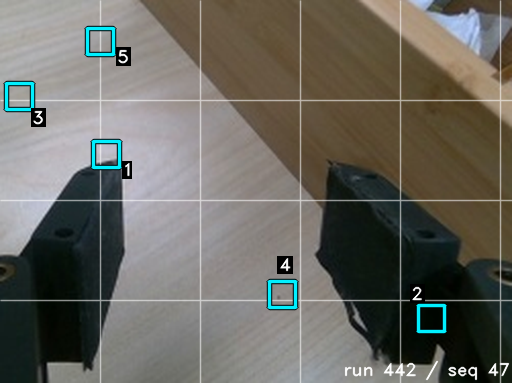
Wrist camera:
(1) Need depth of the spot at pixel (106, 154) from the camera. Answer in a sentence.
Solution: The spot at pixel (106, 154) is at a depth of 16.1 centimeters.
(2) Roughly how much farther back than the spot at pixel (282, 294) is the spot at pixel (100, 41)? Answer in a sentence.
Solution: Along the optical axis, the spot at pixel (100, 41) is offset behind the spot at pixel (282, 294) by 3.8 centimeters.
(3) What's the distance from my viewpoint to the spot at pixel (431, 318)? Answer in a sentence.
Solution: The estimated depth of the spot at pixel (431, 318) from the camera is 8.0 centimeters.
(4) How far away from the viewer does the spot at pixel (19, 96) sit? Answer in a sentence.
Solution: The camera is separated from the spot at pixel (19, 96) by 16.4 centimeters.
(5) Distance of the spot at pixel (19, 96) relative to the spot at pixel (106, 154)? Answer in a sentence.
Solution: distance from the spot at pixel (106, 154) to the spot at pixel (19, 96) is roughly 4.5 centimeters
